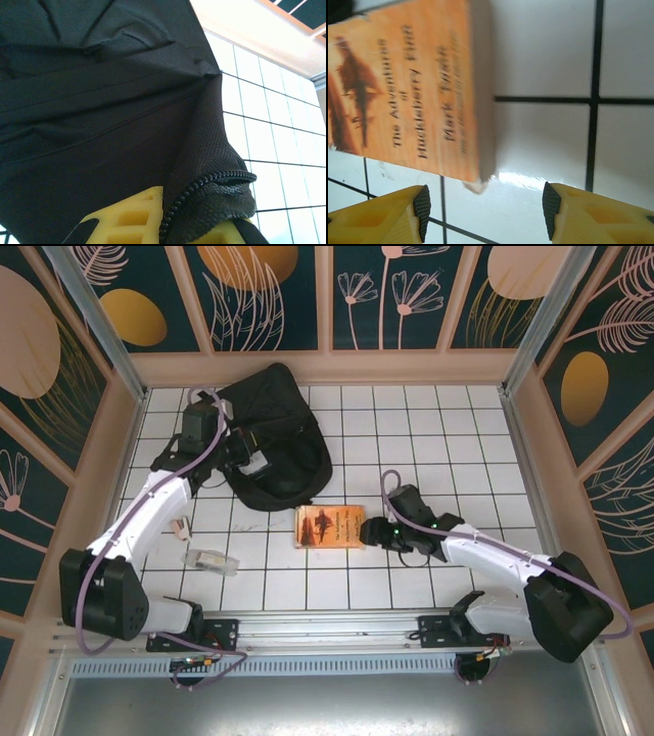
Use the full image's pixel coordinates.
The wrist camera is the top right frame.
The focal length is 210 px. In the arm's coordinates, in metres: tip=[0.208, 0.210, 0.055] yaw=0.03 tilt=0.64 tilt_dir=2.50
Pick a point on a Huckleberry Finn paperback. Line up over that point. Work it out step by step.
Huckleberry Finn paperback: pixel (405, 88)
Where the gripper would land: (520, 168)
Error right in the picture ≈ -0.066 m
Error up in the picture ≈ 0.050 m
Picture right, in the arm's axes = (cos(yaw), sin(yaw)) = (cos(0.03), sin(0.03)) = (1.000, 0.030)
Picture up, in the arm's axes = (-sin(yaw), cos(yaw)) = (-0.030, 1.000)
Move = error right · picture right + error up · picture up = -0.066 · (1.000, 0.030) + 0.050 · (-0.030, 1.000) = (-0.068, 0.048) m
Goal = tip + move = (0.208, 0.210) + (-0.068, 0.048) = (0.140, 0.258) m
Length of the move = √((-0.068)² + 0.048²) = 0.083 m
Lined up already (within 0.02 m)? 0.083 ≥ 0.02, so no
